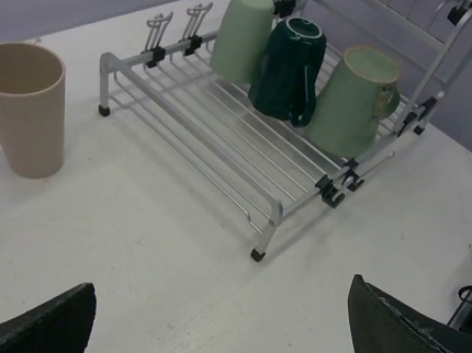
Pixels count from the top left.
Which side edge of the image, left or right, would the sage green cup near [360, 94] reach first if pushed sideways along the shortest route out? Right.
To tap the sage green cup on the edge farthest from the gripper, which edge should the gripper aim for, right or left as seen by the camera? Right.
